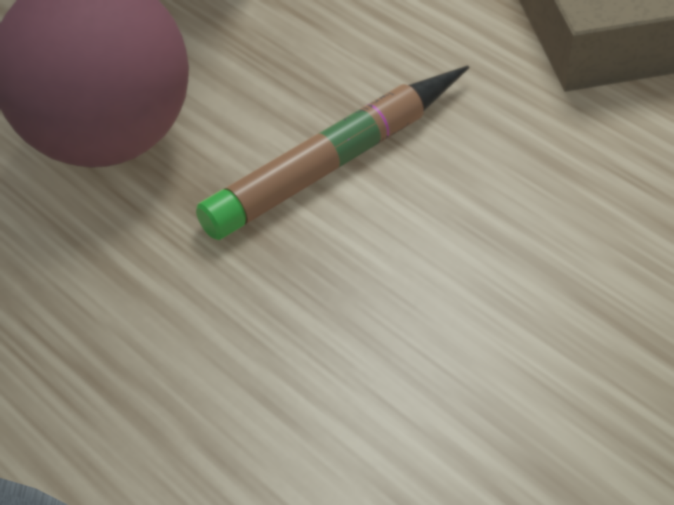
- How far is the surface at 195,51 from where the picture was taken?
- Looks like 39.5 cm.
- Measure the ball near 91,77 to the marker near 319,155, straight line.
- Roughly 6.9 cm in a straight line.
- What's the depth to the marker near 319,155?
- The camera is 34.7 cm from the marker near 319,155.
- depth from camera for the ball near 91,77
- The camera is 32.0 cm from the ball near 91,77.
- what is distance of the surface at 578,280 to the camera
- 32.8 cm or so.
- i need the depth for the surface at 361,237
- The camera is 34.0 cm from the surface at 361,237.
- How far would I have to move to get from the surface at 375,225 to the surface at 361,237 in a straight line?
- About 0.6 cm, straight-line.
